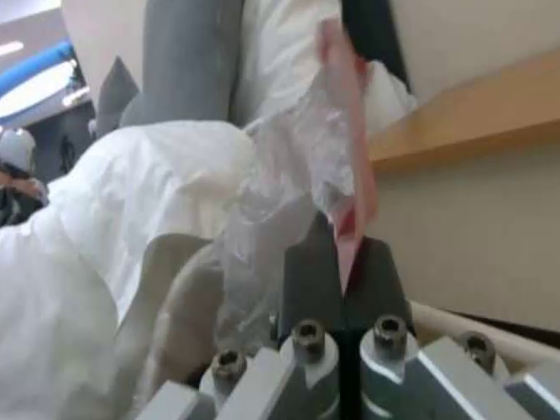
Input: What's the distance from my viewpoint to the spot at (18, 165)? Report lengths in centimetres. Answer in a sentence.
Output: Relative to the camera, the spot at (18, 165) sits at a depth of 204.3 centimeters.
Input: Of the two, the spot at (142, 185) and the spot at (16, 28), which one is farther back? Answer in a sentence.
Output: Seen from the camera, of the spot at (142, 185) and the spot at (16, 28) the further one is the spot at (16, 28).
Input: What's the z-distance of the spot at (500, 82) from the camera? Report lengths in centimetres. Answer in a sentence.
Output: In camera coordinates, the spot at (500, 82) has a depth of 57.0 centimeters.
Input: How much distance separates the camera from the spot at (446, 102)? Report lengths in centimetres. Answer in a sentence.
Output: From the viewpoint of this photo, the spot at (446, 102) is 63.8 centimeters away.
